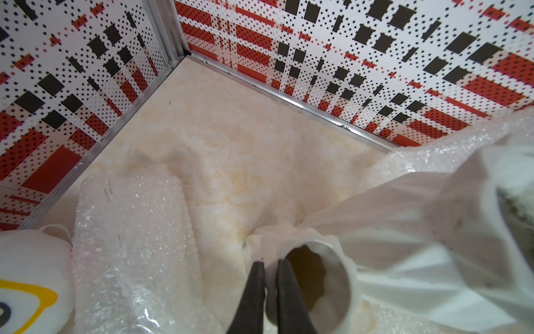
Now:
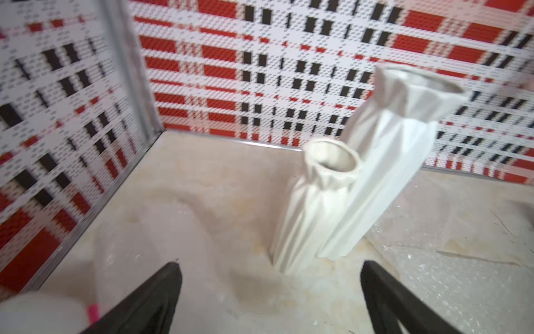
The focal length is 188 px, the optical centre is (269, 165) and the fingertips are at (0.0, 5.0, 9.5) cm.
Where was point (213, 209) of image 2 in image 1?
[210, 176]
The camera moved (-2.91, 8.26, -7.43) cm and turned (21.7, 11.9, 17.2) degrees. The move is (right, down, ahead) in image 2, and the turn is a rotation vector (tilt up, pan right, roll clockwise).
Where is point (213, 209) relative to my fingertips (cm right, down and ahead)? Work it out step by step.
Match in image 1: (210, 176)
Lens distortion: small
Corrected for the turn = (210, 176) rotated by (-21.7, -11.9, -17.2) degrees = (172, 286)
Disparity in y = 286 - 209 = 77 px
Pixels from centre = 286 - 165 = 121 px
Depth = (focal length * move down - pixels from centre * move ahead) / disparity = (188 * 8.26 - 121 * (-7.43)) / 77 = (1552.88 - (-899.03)) / 77 = 2451.91 / 77 = 31.8 cm
Right of the camera ≈ -9.4 cm
Down from the camera ≈ 7.1 cm
Offset = (right, down, depth) - fingertips = (-9.4, 7.1, 31.8) - (0.0, 5.0, 9.5) = (-9.4, 2.1, 22.3) cm
Is that point where the fingertips would close? no
